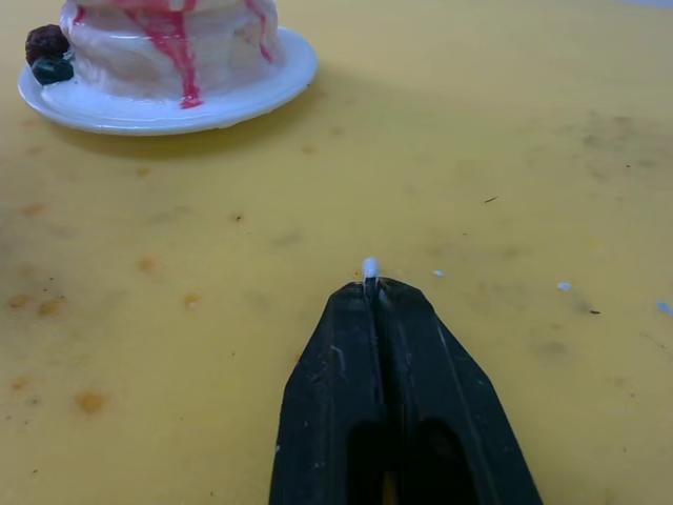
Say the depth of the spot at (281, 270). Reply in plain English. Around 11.6 cm.
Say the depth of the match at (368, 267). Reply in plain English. Around 11.7 cm.
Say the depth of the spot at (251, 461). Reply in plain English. Around 8.1 cm.
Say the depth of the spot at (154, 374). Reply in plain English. Around 9.4 cm.
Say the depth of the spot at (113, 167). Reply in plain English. Around 14.7 cm.
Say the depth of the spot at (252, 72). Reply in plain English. Around 16.1 cm.
